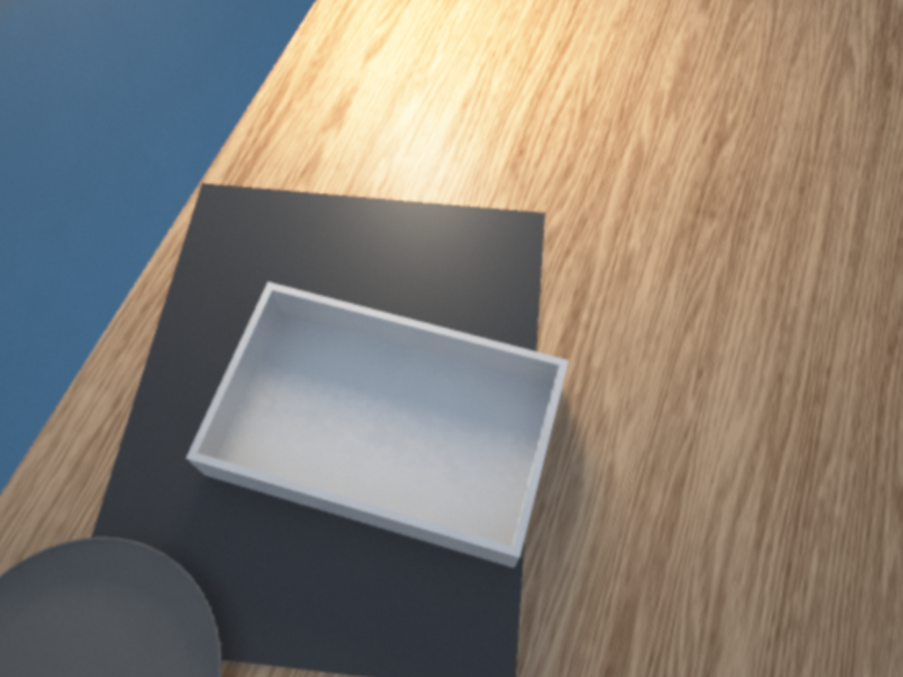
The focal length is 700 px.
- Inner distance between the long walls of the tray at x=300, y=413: 6.4in
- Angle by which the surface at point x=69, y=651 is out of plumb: 90 degrees
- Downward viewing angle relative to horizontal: 63 degrees
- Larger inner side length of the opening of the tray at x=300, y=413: 10.6in
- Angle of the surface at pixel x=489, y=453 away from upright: 90 degrees
